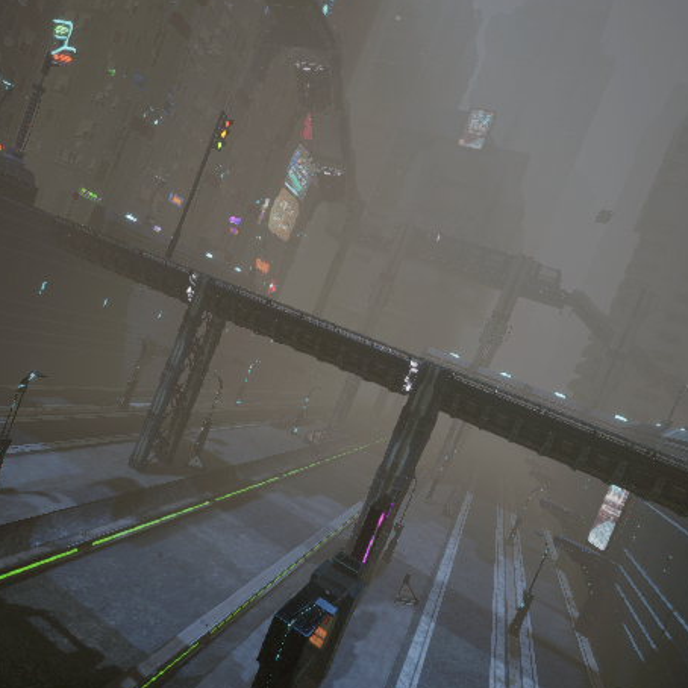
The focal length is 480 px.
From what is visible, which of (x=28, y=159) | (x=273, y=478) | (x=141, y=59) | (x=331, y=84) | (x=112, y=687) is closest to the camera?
(x=112, y=687)

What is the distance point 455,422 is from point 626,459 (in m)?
36.6

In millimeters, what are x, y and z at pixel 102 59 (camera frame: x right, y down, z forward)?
(-22852, -26674, 44000)

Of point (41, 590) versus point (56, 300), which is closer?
point (41, 590)

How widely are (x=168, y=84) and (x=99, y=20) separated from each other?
420 inches

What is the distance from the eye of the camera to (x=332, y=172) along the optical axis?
64312mm

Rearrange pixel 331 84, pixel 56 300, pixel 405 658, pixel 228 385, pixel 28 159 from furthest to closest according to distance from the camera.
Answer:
pixel 228 385 → pixel 331 84 → pixel 28 159 → pixel 56 300 → pixel 405 658

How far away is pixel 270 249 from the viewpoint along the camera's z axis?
251 feet

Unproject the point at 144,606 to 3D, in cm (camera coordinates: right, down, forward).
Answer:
(-795, 1041, 1860)

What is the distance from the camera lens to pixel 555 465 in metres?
69.4

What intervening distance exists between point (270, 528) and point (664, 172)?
268ft

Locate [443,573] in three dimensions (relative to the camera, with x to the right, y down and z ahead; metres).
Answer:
(6.16, 14.63, 31.41)

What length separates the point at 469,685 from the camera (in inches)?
821

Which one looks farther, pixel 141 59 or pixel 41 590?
pixel 141 59

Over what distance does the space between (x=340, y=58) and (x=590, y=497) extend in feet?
163

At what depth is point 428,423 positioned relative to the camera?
2270 cm

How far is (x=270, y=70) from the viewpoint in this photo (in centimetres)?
6230

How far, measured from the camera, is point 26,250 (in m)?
29.7

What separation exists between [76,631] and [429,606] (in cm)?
1759

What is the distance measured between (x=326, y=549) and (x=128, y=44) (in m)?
46.3

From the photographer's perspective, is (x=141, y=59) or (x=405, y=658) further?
(x=141, y=59)

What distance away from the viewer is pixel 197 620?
711 inches

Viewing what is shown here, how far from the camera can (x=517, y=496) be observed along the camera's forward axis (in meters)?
68.2
